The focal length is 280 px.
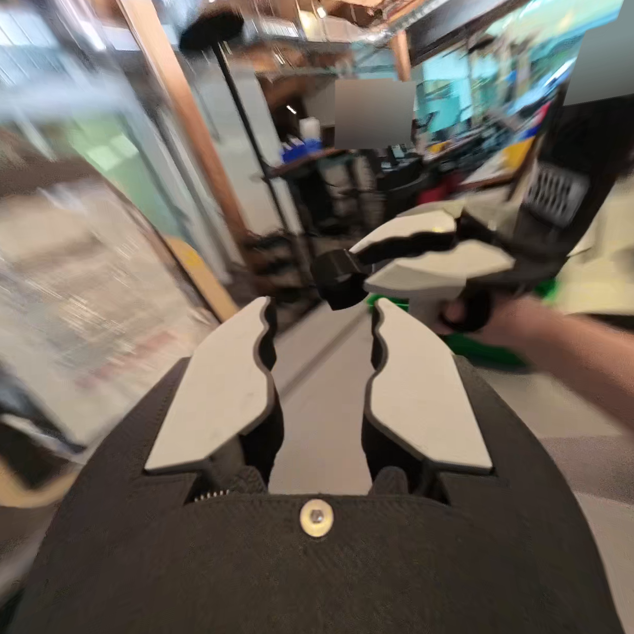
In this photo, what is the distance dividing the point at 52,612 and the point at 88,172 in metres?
0.580

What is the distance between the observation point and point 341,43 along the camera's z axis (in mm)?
4482

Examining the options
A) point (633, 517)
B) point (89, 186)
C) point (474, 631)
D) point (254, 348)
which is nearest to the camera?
point (474, 631)

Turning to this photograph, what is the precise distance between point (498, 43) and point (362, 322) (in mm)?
6785

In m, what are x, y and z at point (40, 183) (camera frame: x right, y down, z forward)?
(-0.365, -0.177, 0.392)

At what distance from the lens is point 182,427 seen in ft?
0.228

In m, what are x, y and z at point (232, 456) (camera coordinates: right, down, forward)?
(-0.019, 0.031, 0.064)

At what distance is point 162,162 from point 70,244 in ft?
13.549

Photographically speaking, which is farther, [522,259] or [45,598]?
[522,259]

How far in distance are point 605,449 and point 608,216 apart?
36.22 inches

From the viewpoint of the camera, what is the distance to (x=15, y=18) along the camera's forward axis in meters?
2.249

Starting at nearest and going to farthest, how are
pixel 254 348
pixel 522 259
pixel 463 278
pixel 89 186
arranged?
1. pixel 254 348
2. pixel 463 278
3. pixel 522 259
4. pixel 89 186

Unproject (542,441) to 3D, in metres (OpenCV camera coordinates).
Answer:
(0.273, 0.150, 0.332)

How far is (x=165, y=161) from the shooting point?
372.0cm

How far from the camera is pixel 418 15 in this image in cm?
457.9

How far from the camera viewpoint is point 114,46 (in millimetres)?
2421

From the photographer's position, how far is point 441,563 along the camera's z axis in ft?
0.142

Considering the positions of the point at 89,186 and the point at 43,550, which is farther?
the point at 89,186

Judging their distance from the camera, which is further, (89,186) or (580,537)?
(89,186)

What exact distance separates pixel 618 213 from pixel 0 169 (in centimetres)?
142.1

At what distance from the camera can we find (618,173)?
0.526 feet

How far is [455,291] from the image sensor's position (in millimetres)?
159

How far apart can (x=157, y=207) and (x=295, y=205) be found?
2461mm
